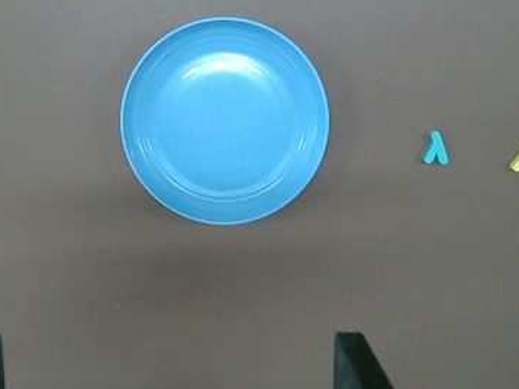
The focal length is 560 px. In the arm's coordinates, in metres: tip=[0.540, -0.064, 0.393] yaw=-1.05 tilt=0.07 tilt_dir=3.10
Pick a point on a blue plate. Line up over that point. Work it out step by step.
Blue plate: at (225, 118)
Going straight down, the gripper lands at: (211, 135)
Gap right in the image ≈ 0.014 m
Gap up in the image ≈ 0.017 m
Image right, in the arm's axes = (cos(yaw), sin(yaw)) = (cos(-1.05), sin(-1.05)) = (0.498, -0.867)
Image up, in the arm's axes = (-sin(yaw), cos(yaw)) = (0.867, 0.498)
Move = gap right × image right + gap up × image up = 0.014 × (0.498, -0.867) + 0.017 × (0.867, 0.498) = (0.022, -0.004) m
New position = tip + move = (0.540, -0.064) + (0.022, -0.004) = (0.562, -0.068) m
Distance to move = √(0.022² + (-0.004)²) = 0.022 m
Lined up to begin with (within 0.02 m)? 0.022 ≥ 0.02, so no
